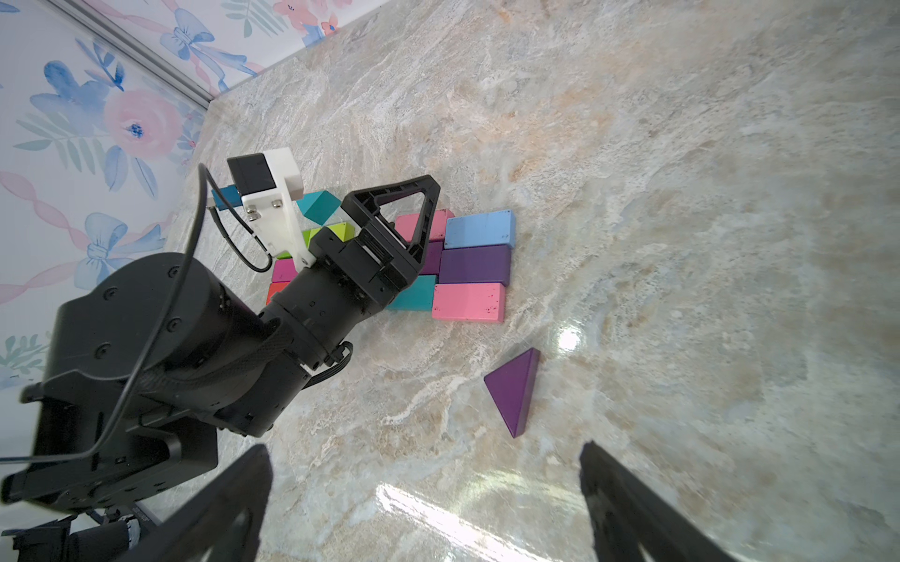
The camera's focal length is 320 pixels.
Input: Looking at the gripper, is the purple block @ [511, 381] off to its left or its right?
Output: right
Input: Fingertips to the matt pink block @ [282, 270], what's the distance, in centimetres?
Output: 36.4 cm
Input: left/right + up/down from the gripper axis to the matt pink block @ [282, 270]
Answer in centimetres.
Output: left: 19.0 cm, down: 8.0 cm
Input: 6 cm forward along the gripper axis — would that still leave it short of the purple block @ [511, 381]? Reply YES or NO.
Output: YES
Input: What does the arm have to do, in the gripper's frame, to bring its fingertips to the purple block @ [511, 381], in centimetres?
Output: right: 5.5 cm, down: 6.8 cm, forward: 10.5 cm
